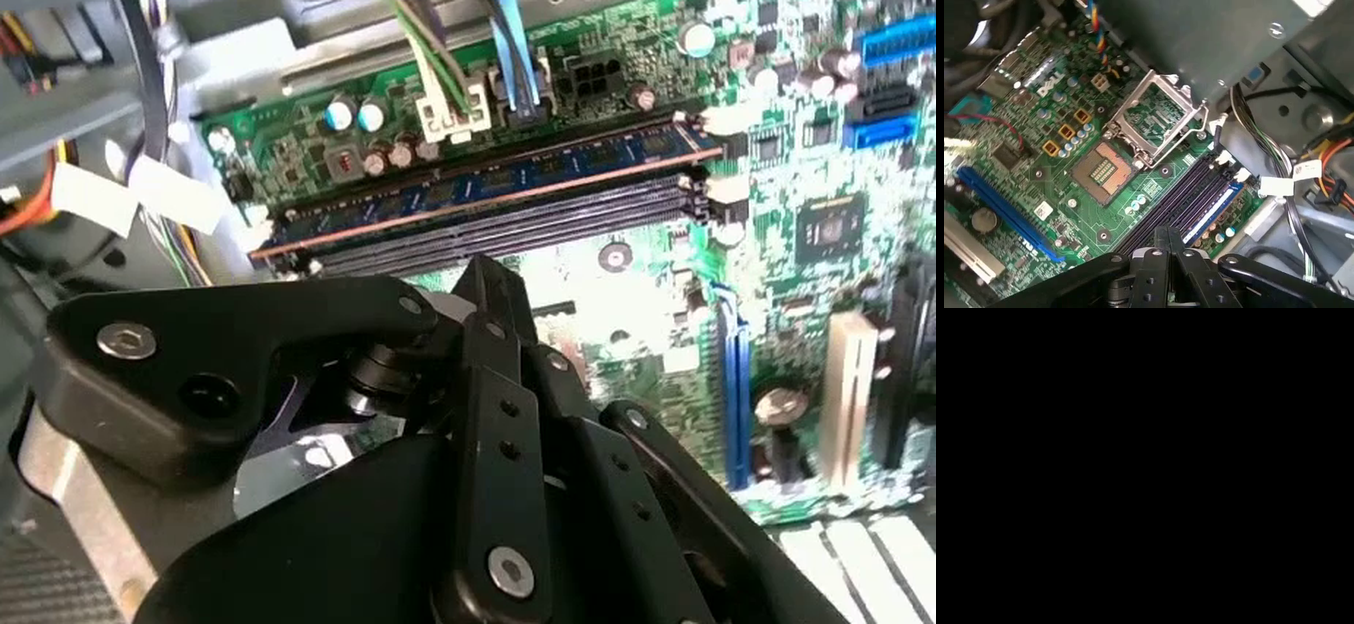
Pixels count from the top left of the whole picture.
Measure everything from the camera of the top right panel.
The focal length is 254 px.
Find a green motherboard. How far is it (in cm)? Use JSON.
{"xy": [1026, 148], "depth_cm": 20.7}
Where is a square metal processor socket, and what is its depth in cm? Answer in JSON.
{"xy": [1101, 170], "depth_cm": 21.2}
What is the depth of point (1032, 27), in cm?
16.3
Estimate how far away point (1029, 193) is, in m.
0.210
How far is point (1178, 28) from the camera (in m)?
0.137
